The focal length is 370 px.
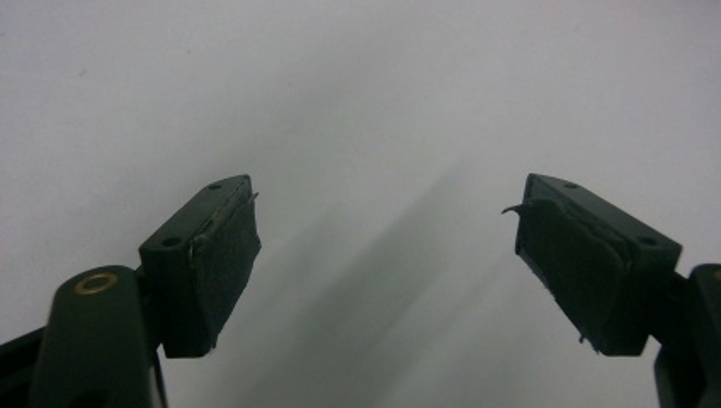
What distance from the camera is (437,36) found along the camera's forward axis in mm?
154

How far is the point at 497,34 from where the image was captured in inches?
6.18

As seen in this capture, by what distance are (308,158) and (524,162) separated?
8.4 cm

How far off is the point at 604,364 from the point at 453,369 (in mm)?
55

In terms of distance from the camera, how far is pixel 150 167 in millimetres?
129

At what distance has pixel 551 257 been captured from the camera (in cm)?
9.1

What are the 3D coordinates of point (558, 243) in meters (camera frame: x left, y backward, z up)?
(-0.048, -0.088, -0.010)

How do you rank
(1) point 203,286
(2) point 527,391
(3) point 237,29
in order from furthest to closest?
(3) point 237,29
(2) point 527,391
(1) point 203,286

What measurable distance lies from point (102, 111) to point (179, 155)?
0.106 feet

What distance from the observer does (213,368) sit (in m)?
0.116

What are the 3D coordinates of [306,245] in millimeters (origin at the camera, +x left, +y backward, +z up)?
(19, -128, -14)

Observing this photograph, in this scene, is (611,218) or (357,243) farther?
(357,243)

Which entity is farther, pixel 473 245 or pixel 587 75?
pixel 587 75

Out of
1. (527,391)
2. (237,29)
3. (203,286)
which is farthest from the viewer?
(237,29)

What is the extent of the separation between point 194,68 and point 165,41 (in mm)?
16

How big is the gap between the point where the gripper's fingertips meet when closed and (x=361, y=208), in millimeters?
23

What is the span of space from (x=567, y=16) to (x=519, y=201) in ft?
0.300

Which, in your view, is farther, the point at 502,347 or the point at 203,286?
the point at 502,347

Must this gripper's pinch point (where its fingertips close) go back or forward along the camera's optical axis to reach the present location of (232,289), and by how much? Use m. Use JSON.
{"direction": "back", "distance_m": 0.025}

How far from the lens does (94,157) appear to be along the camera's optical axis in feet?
0.419

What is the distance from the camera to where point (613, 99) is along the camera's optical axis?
15.5cm

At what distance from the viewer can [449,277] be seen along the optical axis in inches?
5.11

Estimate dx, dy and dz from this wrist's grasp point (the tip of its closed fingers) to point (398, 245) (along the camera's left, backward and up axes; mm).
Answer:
(-4, -19, -13)

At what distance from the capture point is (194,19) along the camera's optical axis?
144mm

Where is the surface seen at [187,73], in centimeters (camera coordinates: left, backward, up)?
(6.5, -13.9, 4.9)

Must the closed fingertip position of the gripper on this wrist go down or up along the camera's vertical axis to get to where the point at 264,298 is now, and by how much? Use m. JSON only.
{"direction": "down", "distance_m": 0.029}

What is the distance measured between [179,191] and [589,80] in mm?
170
